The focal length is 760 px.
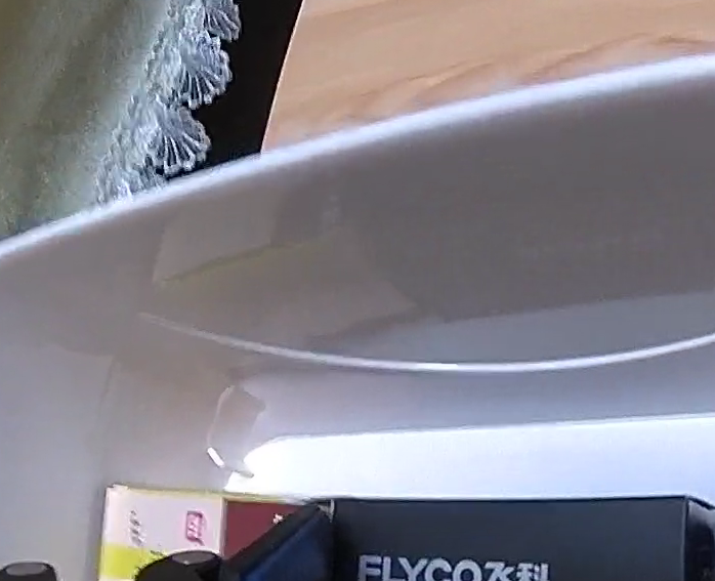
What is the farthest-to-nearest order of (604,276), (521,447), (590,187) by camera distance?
(521,447), (604,276), (590,187)

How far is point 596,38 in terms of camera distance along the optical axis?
231mm

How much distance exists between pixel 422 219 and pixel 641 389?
0.243 feet

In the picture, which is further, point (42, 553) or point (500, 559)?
point (42, 553)

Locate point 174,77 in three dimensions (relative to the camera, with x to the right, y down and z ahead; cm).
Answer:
(-12.1, -13.5, 47.0)

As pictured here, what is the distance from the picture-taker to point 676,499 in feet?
0.398

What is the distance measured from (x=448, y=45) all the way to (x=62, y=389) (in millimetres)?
174

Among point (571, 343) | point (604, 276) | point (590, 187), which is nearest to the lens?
point (590, 187)

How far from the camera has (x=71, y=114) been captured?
0.408m

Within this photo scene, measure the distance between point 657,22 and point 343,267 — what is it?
15.8 cm

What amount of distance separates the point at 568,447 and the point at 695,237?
0.085 metres

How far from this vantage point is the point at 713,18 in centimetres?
21.1

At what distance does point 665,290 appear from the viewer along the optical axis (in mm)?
116

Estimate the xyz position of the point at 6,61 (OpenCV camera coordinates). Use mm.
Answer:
(-191, -120, 363)

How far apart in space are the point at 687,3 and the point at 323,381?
16.4cm

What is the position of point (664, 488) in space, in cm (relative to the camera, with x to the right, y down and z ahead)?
(6.8, 4.5, 15.8)

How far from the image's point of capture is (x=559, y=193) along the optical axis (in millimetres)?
98

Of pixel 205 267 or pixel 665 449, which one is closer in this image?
pixel 205 267

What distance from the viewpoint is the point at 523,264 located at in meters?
0.117

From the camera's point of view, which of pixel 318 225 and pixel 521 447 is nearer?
pixel 318 225

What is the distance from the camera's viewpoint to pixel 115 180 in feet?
1.403

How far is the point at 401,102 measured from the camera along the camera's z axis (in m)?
0.264

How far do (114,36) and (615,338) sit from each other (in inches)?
15.67
